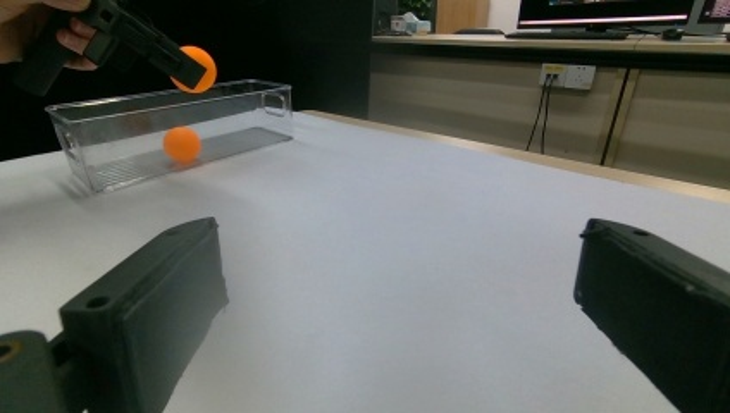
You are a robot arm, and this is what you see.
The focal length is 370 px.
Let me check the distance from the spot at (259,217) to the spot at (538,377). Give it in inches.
9.3 inches
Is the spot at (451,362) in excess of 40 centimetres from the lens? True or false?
false
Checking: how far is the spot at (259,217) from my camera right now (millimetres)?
321 millimetres
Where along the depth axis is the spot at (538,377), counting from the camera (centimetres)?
17.5 centimetres
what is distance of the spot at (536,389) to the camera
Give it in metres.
0.169 metres
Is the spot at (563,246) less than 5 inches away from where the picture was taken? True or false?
false
